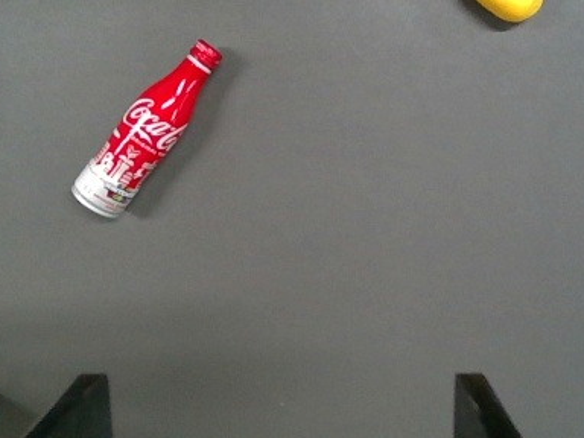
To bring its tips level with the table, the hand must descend 17.0 inches.
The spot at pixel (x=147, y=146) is 1.7 inches above the table.
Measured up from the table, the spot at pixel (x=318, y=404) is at 0.0 inches.
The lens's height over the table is 22.8 inches.
